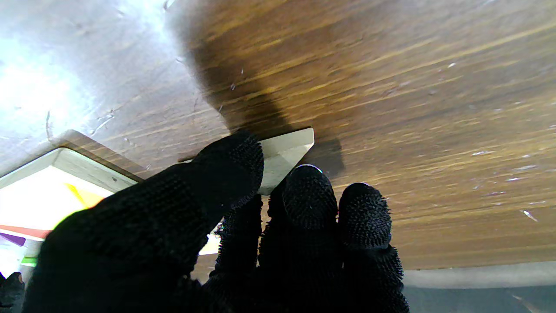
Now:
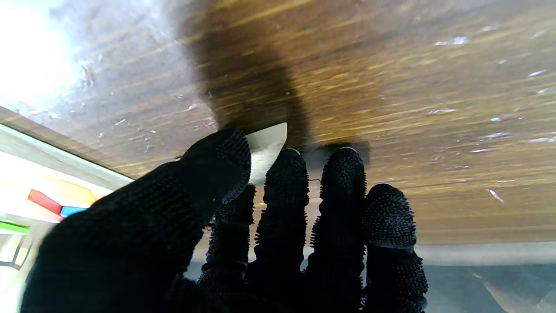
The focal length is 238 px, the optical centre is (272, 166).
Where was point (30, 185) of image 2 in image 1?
hidden
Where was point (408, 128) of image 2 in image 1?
[455, 165]
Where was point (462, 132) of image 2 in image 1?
[499, 166]
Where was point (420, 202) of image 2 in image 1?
[458, 225]
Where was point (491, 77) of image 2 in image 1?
[521, 129]
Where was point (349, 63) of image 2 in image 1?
[416, 126]
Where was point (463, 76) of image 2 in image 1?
[500, 130]
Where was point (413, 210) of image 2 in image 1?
[451, 232]
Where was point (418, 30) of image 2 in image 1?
[468, 106]
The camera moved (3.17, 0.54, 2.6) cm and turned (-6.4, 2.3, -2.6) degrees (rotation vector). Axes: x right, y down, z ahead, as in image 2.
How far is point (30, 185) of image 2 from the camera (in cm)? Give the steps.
In image 1: hidden, so can't triangulate
Depth ≈ 14.7 cm
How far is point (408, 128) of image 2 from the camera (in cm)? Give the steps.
In image 1: (455, 165)
Lens distortion: small
With the camera's turn undone = (455, 165) rotated by (6.4, -2.3, 2.6) degrees = (442, 147)
Shift in x = 442 - 408 = 34 px
Pixels from centre = 442 - 272 = 170 px
Depth = (focal length * move right - pixels from centre * move ahead) / shift = (238 * 3.17 - 170 * 2.6) / 34 = (754.46 - 442) / 34 = 312.46 / 34 = 9.2 cm
